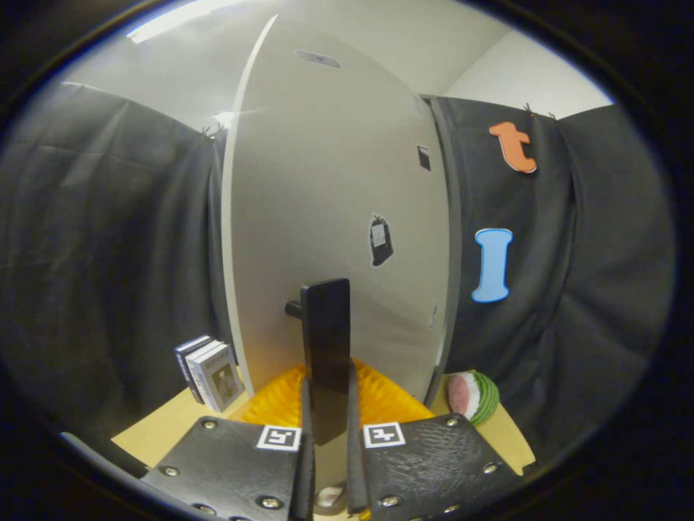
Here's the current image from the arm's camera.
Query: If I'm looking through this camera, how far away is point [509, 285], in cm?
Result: About 76.6 cm from the camera.
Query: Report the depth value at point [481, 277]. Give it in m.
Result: Its depth is about 0.787 m.
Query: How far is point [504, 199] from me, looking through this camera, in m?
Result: Around 0.734 m.
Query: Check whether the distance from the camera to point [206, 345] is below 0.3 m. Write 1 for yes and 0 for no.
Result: 0
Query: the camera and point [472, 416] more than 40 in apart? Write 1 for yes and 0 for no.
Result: 0
